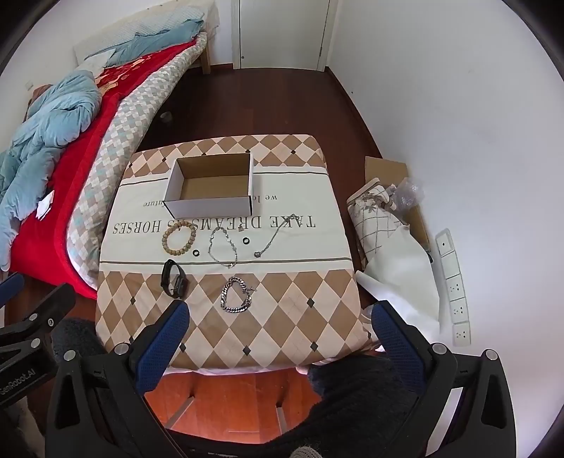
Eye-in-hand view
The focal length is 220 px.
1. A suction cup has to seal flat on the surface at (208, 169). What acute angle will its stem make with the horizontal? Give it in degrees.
4 deg
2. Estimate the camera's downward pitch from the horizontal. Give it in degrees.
63 deg
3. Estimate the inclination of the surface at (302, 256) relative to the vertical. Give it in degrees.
90 deg
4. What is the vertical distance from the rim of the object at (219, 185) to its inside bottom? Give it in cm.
6.6 cm
